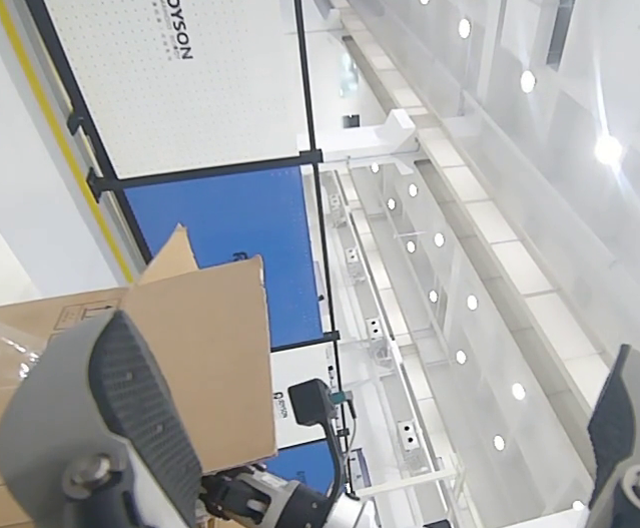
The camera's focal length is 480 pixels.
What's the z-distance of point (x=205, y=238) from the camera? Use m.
The depth of point (x=205, y=238) is 2.97 m.
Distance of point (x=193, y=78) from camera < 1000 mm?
no
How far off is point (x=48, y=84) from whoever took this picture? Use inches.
Point (x=48, y=84) sits 92 in from the camera.
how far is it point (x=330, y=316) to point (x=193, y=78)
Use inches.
The distance from point (x=330, y=316) to point (x=193, y=78) is 72 in.
